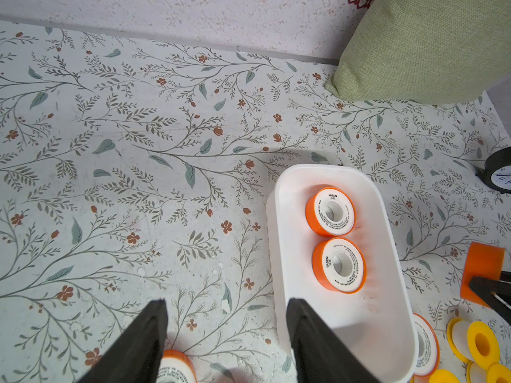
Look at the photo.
Along the direction of approach, how far does the roll at [329, 209] lie ahead of the tips? Roughly is fine. Answer in a sentence. Answer: In the gripper's forward direction, the gap from the tips to the roll at [329, 209] measures 214 mm.
sideways move needed to align with the roll at [329, 209]? Roughly is fine. Answer in a sentence. Answer: I need to move sideways to line up with the roll at [329, 209], and the move is 146 mm to the right.
